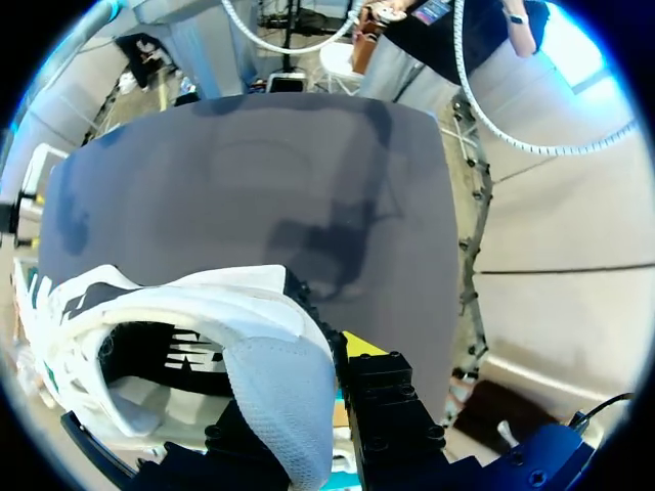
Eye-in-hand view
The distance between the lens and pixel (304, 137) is 443 mm.
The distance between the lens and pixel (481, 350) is 1230 mm.
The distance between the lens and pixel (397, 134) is 479 mm.
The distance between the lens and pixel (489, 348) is 1147 mm.
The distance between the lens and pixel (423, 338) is 442 mm.
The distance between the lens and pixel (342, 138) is 456 mm.
